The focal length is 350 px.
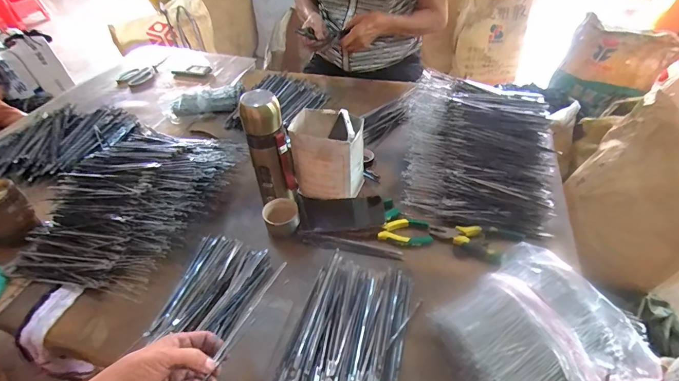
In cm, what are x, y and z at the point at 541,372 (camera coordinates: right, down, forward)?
(23.2, 20.9, 40.4)

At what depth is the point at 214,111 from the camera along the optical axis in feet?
2.97

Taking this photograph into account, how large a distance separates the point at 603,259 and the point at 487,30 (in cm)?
149.3

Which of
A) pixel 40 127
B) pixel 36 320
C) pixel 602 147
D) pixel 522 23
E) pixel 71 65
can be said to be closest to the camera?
pixel 36 320

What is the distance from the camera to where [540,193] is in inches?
25.01

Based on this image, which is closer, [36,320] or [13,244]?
[36,320]

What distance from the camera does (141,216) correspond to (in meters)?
0.59

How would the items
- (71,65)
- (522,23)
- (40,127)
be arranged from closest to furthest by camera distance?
(40,127) → (522,23) → (71,65)

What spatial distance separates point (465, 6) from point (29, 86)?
2.19 meters

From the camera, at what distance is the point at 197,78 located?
1.06 m

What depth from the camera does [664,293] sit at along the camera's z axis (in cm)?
125.1

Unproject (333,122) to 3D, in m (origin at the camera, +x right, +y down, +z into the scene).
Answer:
(-0.010, -0.128, 0.668)

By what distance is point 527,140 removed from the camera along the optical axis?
65.0 centimetres

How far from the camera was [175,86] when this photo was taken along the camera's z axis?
3.346 feet

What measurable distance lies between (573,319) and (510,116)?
373mm

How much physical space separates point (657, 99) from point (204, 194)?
107.2cm

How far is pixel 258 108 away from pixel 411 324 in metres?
0.39

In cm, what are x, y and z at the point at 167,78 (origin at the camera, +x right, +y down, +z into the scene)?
(-48.7, -31.8, 100.5)

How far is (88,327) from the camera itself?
53.1 cm

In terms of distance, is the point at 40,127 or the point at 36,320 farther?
the point at 40,127

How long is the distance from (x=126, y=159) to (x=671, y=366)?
1.07m

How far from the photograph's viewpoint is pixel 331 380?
0.43m
